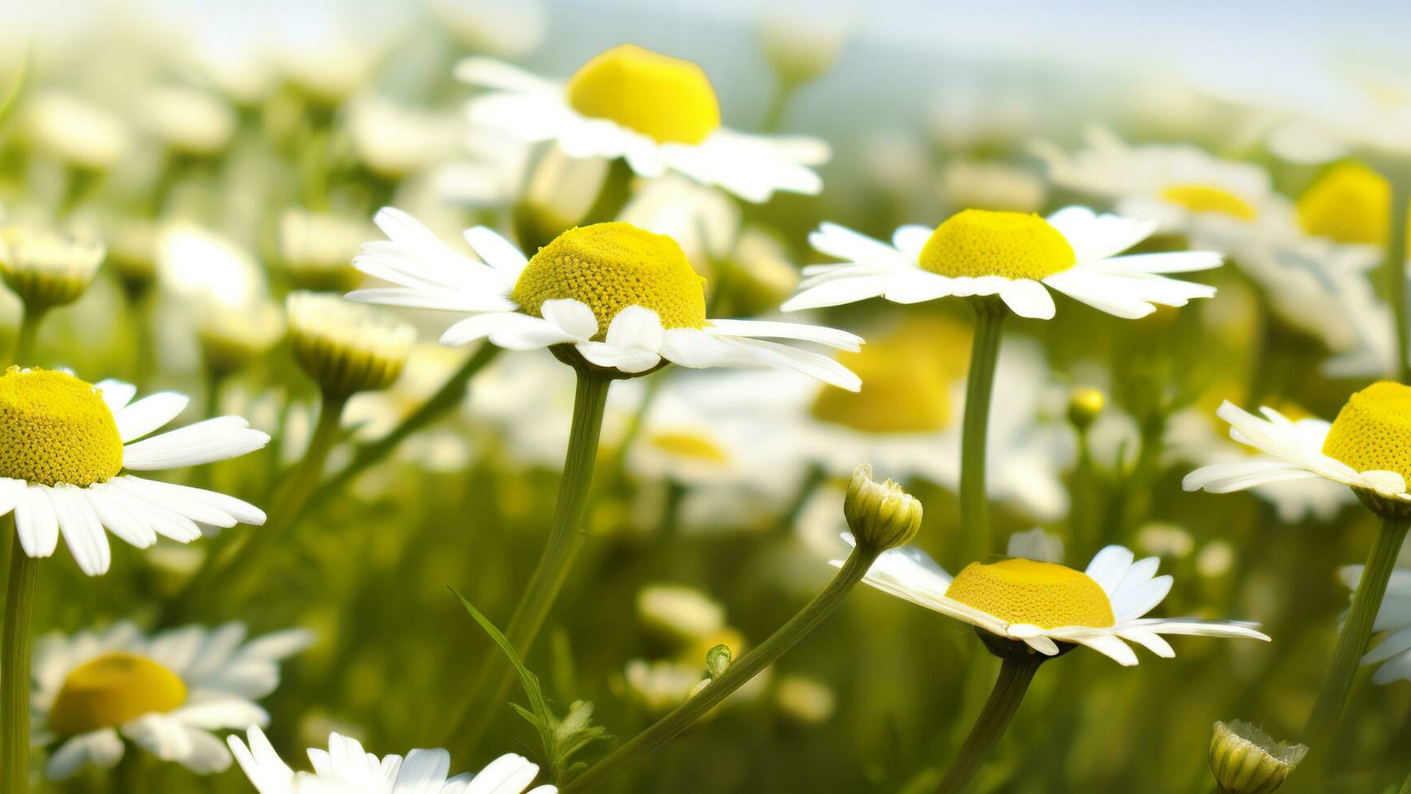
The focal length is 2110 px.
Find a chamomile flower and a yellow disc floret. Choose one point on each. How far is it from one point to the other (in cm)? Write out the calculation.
Chamomile flower: pixel (583, 299), depth ≈ 10.1 cm
Yellow disc floret: pixel (614, 275), depth ≈ 10.1 cm
Gap in the image plane ≈ 0.2 cm
Depth gap = 10.1 - 10.1 = 0.0 cm
Straight-line distance = √(gap in the image plane² + depth gap²) = √(0.2² + 0.0²) = 0.2 cm
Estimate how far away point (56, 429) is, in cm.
9.4
